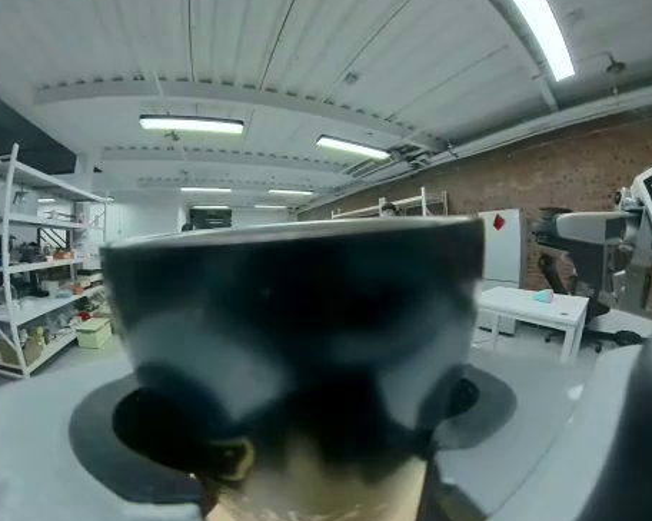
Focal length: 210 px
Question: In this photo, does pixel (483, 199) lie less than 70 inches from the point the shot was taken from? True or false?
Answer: False

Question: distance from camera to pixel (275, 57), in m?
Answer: 1.379 meters

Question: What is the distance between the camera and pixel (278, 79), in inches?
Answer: 66.0 inches

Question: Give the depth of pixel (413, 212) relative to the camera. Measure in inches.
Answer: 153.7 inches

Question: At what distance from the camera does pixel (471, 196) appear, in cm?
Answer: 298.8 centimeters

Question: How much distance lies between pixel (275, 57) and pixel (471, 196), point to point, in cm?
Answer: 323.7 centimeters

